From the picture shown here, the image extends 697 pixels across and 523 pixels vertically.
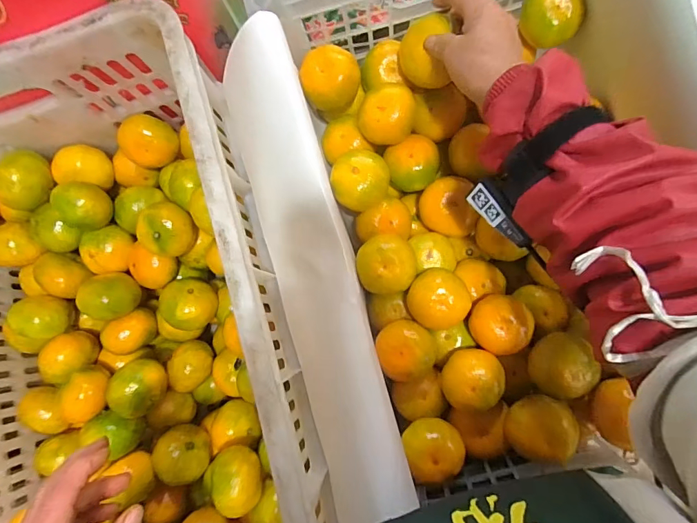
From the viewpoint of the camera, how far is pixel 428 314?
420 mm

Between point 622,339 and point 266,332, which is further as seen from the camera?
point 266,332

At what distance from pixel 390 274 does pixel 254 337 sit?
0.541ft

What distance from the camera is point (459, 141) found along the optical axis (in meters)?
0.458

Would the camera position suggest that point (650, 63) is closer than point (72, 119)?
Yes

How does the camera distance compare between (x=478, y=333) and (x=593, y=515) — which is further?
(x=478, y=333)

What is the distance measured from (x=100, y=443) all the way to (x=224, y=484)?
17.4cm

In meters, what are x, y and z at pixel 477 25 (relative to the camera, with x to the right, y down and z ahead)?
(0.108, -0.198, 0.347)

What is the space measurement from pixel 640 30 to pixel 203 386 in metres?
0.609

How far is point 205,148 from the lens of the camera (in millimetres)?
327

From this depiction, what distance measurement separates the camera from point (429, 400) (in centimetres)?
43.9

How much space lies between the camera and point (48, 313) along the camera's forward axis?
0.498m

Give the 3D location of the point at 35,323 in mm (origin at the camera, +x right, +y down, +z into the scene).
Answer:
(-366, 72, 483)

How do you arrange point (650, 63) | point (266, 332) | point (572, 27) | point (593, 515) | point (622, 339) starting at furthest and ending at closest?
point (572, 27)
point (650, 63)
point (266, 332)
point (622, 339)
point (593, 515)

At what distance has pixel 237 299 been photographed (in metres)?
0.311

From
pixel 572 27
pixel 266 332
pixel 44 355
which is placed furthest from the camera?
pixel 44 355

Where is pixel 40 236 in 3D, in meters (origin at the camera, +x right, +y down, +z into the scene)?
(-0.369, -0.030, 0.495)

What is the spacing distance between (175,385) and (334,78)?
1.324 ft

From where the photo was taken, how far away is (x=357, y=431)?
334 mm

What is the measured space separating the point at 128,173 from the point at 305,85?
0.841ft

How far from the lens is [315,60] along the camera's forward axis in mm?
437

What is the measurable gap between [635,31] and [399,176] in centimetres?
24.4

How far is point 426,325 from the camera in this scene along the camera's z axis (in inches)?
16.76
